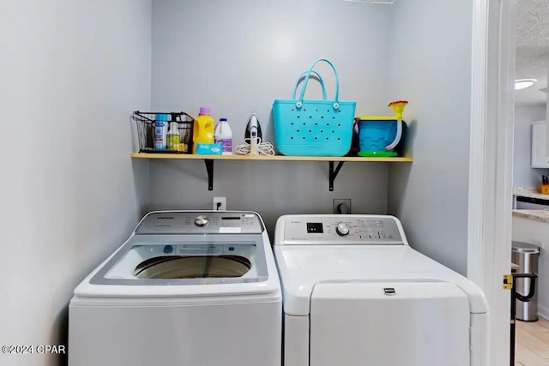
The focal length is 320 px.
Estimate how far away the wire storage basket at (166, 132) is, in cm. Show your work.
Opposite edges: (131, 118), (194, 120)
Actual size ≈ 33.8 cm
Size in pixels = sqrt((194 - 131)^2 + (120 - 118)^2) = 63 px
Distance = focal length * actual size / size in pixels = 320 * 33.8 / 63 = 171.7 cm
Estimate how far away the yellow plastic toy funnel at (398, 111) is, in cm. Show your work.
Opposite edges: (388, 104), (407, 104)
Actual size ≈ 10.3 cm
Size in pixels = 407 - 388 = 19 px
Distance = focal length * actual size / size in pixels = 320 * 10.3 / 19 = 173.5 cm
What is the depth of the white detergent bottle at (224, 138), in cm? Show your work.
Opposite edges: (223, 117), (223, 154)
Actual size ≈ 20.7 cm
Size in pixels = 154 - 117 = 37 px
Distance = focal length * actual size / size in pixels = 320 * 20.7 / 37 = 179.0 cm
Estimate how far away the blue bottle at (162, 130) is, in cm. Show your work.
Opposite edges: (162, 113), (159, 151)
Actual size ≈ 19.6 cm
Size in pixels = sqrt((162 - 159)^2 + (151 - 113)^2) = 38 px
Distance = focal length * actual size / size in pixels = 320 * 19.6 / 38 = 165.1 cm
